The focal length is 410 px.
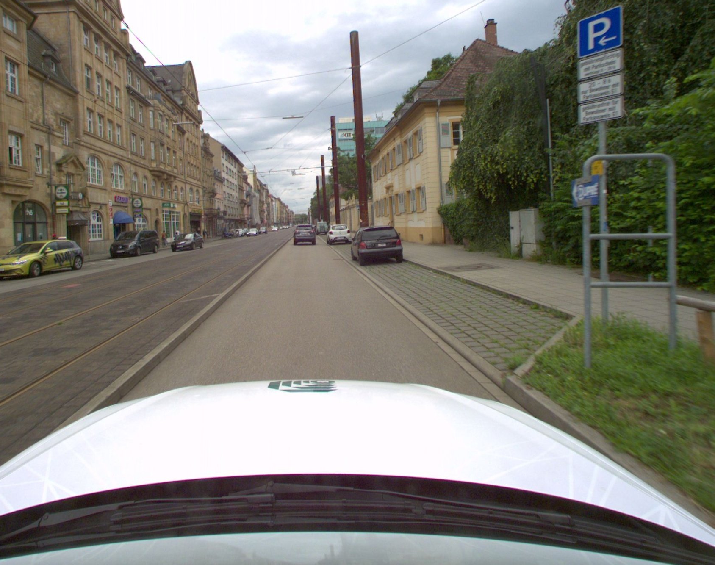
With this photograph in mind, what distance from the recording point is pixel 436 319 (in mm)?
6655

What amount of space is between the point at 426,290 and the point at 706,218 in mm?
4636

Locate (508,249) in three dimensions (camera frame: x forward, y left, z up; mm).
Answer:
(13892, -4681, 1098)

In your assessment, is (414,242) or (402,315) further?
(414,242)

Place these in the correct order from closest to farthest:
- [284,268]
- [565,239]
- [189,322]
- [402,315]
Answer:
[189,322] → [402,315] → [565,239] → [284,268]

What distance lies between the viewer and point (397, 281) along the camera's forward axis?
35.5ft

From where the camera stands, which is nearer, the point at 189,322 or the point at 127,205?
the point at 189,322

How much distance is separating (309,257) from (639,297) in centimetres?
1423

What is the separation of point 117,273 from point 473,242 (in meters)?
13.3

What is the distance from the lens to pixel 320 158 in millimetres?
65581

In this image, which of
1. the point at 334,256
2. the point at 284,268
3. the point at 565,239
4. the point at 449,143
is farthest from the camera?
the point at 449,143

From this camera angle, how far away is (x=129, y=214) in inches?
1406

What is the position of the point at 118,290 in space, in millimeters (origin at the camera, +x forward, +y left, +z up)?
(9431, 5832, -241)

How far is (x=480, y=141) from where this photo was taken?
42.5 feet

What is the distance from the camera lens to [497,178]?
13.0 meters

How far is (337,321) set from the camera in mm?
6712

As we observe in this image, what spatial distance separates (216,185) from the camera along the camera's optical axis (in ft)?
241

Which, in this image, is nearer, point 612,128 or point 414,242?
point 612,128

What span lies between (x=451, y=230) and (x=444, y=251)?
435cm

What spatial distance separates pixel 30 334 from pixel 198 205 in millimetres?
59798

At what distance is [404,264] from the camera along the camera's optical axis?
48.1 feet

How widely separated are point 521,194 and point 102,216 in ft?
104

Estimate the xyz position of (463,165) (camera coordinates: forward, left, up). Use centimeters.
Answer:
(1348, -336, 374)
